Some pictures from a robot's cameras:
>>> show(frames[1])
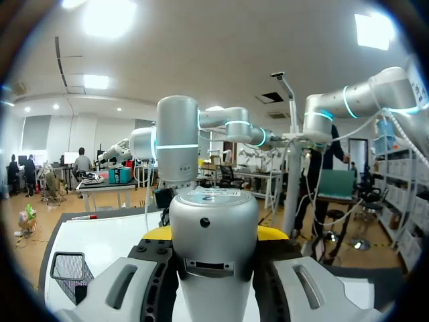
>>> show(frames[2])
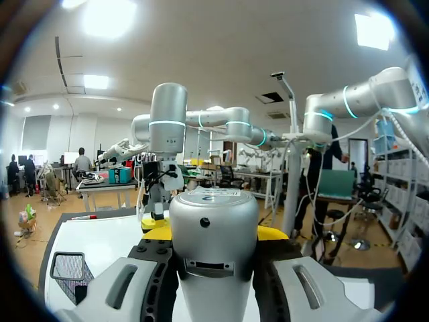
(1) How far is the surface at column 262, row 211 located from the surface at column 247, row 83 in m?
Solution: About 2.66 metres
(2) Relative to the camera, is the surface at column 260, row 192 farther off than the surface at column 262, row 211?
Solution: Yes
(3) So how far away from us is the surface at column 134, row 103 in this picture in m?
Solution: About 3.10 metres
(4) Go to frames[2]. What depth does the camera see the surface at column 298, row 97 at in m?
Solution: About 2.61 metres
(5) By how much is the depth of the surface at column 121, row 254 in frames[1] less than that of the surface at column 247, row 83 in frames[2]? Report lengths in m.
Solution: 2.18 metres
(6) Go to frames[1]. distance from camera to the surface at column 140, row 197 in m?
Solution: About 3.19 metres
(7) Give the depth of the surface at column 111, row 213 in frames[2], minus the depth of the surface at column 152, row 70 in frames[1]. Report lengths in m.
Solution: -1.44 metres
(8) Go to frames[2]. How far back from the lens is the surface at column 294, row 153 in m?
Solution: About 0.90 metres
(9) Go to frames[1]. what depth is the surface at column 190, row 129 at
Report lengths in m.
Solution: About 0.29 metres
